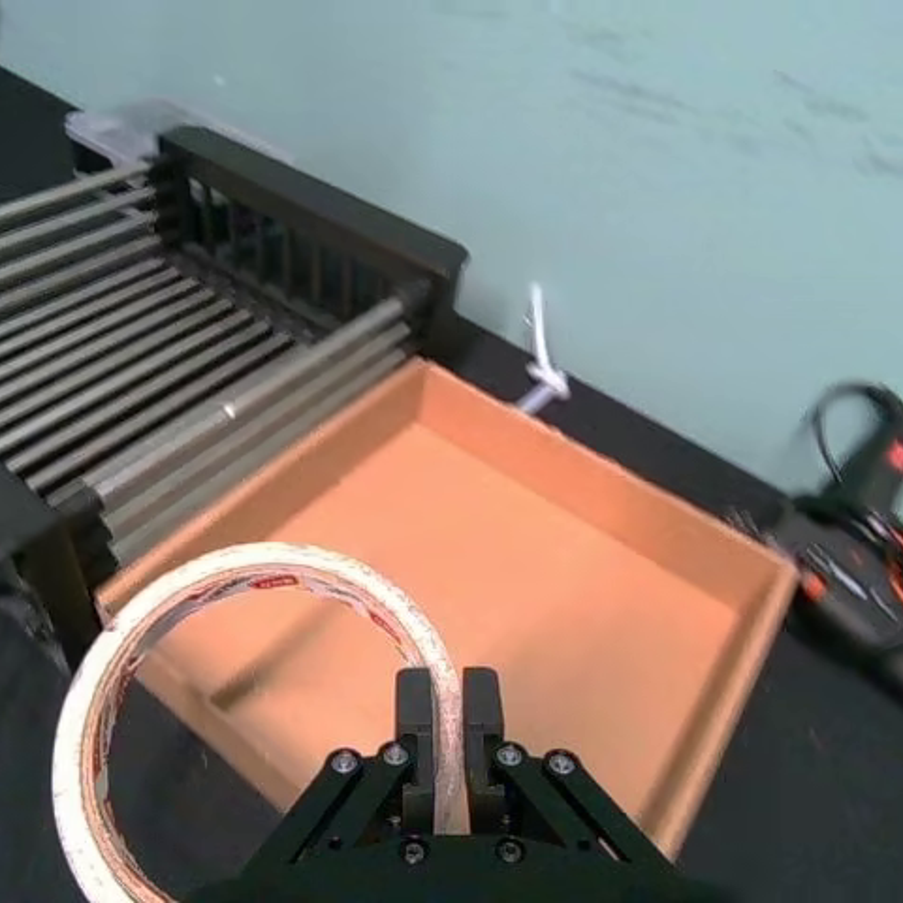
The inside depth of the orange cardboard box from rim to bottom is 1.5 inches.
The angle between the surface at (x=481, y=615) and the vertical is 89 deg.
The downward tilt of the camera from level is 43 deg.
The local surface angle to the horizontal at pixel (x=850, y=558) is 26 deg.
